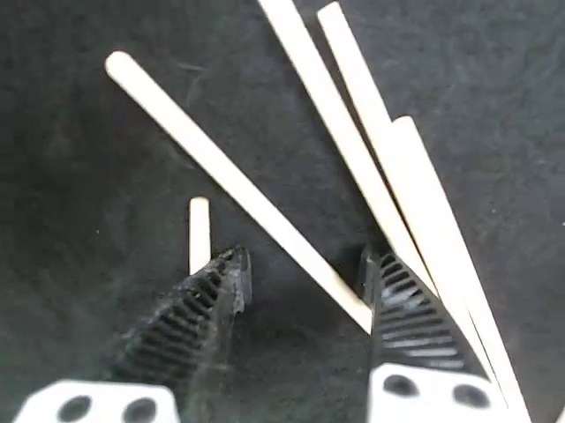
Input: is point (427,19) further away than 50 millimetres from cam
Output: yes
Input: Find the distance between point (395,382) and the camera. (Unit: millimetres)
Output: 76 millimetres
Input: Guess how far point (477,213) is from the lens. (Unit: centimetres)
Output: 12 centimetres
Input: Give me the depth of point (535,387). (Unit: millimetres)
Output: 148 millimetres
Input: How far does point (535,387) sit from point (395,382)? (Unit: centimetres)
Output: 11 centimetres
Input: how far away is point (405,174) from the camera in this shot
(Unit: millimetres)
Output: 107 millimetres
